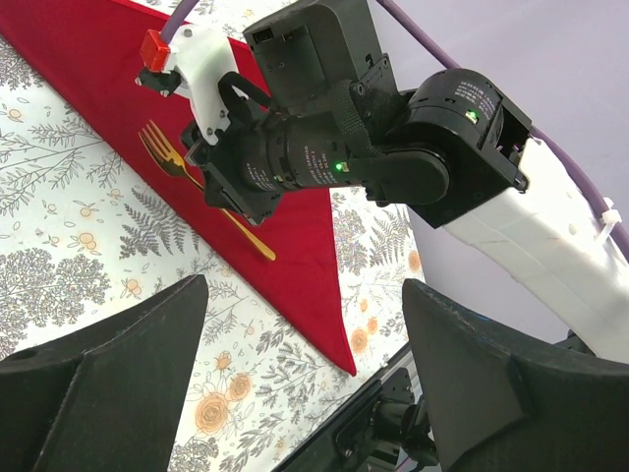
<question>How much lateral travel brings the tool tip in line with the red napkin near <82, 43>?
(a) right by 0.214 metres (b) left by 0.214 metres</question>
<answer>(b)</answer>
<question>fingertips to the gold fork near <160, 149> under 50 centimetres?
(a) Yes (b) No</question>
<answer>(a)</answer>
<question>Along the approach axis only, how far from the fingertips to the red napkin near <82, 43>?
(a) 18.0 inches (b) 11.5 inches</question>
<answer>(b)</answer>
